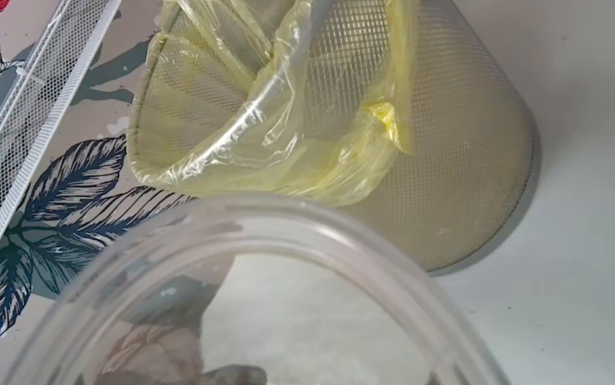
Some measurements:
What distance is the lined bin located at (467,134) from the camera at in centimeters? 35.0cm
For point (590,8) and point (301,79), how much farther from the camera is the first in centimeters? 21.2cm
How far away does point (538,170) sit from the point where this was shot in centimeters? 40.8cm
How far away from the viewer does point (614,359) sit in centimeters? 33.4cm
